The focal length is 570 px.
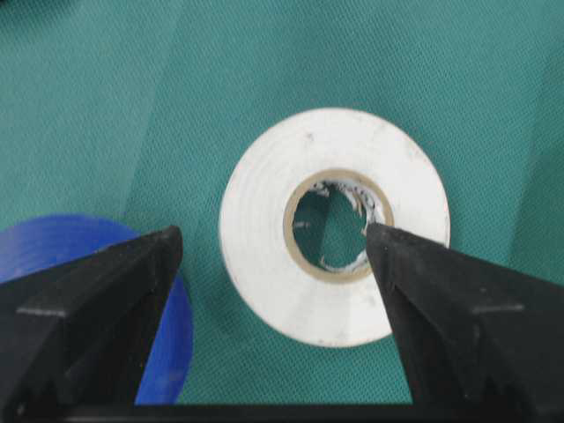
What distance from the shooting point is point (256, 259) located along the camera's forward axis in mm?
181

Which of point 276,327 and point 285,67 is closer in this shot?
point 276,327

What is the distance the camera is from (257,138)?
18.4 centimetres

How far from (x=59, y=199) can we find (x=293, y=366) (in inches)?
3.85

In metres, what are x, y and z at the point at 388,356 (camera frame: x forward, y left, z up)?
(0.204, -0.039, -0.049)

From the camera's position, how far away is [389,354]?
0.669ft

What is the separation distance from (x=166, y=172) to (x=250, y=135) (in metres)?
0.032

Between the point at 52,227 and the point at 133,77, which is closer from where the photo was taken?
the point at 52,227

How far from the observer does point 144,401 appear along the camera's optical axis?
0.568 ft

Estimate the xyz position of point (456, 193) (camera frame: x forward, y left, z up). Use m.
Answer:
(0.212, -0.066, 0.010)

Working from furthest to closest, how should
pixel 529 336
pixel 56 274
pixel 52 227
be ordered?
pixel 52 227, pixel 56 274, pixel 529 336

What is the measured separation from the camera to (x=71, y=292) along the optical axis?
0.093 metres

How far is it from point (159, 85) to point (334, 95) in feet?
0.205

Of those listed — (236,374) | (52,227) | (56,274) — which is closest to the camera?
(56,274)

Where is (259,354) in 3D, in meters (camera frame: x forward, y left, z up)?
(0.198, 0.006, -0.046)

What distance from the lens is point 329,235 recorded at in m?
0.204

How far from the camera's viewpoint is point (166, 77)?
200 mm

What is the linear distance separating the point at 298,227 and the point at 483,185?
72 millimetres

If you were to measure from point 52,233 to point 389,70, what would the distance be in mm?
130

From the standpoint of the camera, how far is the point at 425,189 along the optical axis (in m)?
0.191

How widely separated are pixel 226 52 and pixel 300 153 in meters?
0.049

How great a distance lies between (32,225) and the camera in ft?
0.566

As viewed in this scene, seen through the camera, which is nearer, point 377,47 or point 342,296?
point 342,296
